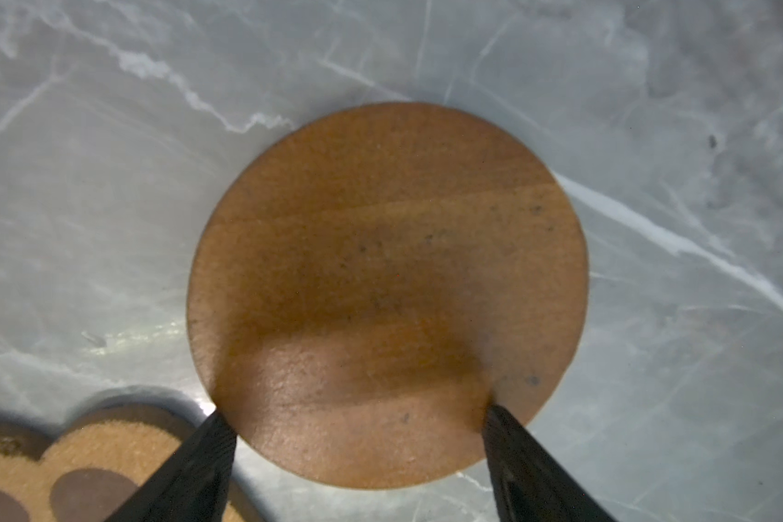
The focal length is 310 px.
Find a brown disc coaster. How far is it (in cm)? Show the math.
Pixel: (387, 290)
Edges: (229, 421), (544, 166)
Size in the image = √((544 - 229)² + (421 - 166)²) = 405 px
Physical size ≈ 10.8 cm
Depth = focal length · physical size / size in the image = 310 · 10.8 / 405 = 8.3 cm
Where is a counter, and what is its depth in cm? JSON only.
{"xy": [77, 170], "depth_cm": 7.9}
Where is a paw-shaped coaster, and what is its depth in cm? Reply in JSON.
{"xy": [91, 447], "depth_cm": 9.4}
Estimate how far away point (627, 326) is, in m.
0.105
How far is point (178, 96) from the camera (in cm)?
7.6
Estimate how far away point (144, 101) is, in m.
0.076
